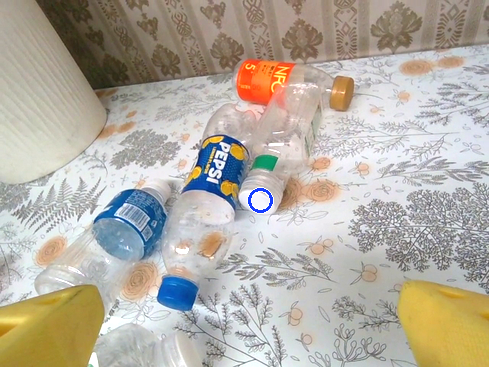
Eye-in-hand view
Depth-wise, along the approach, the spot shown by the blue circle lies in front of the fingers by 0.177 metres.
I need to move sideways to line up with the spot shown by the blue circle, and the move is 0.013 metres to the right.
